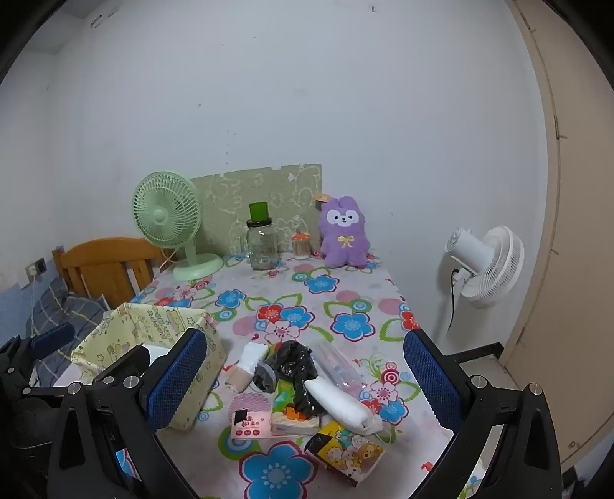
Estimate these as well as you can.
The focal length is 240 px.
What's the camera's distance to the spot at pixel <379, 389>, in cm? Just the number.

28.1

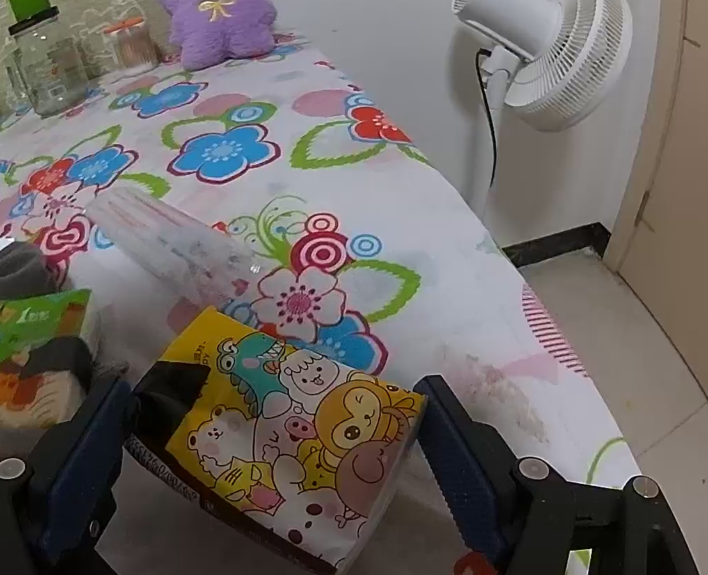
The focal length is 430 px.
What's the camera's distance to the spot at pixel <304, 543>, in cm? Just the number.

8.2

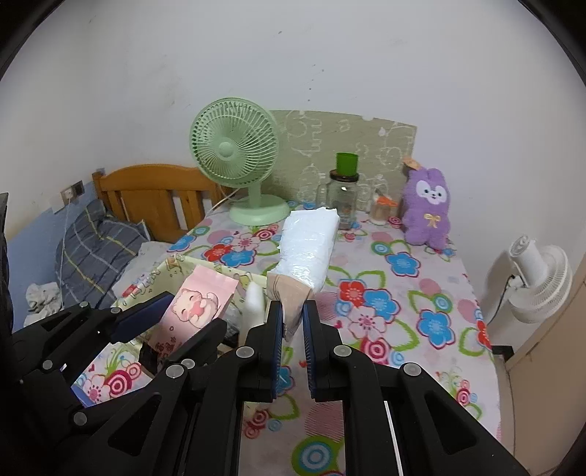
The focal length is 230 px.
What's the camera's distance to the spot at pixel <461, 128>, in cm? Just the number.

42.4

